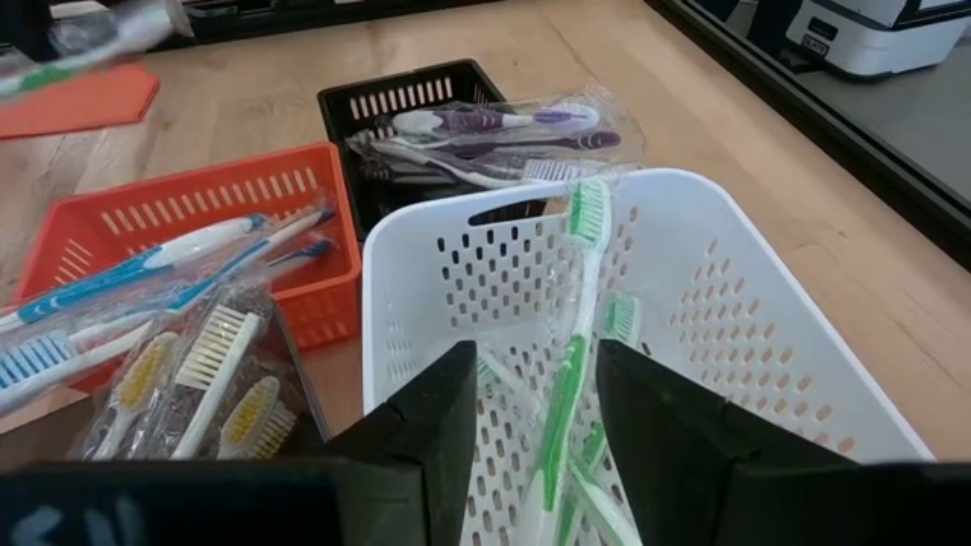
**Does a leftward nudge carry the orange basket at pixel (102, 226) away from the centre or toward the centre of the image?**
away from the centre

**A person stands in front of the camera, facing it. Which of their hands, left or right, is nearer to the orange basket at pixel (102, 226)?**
right

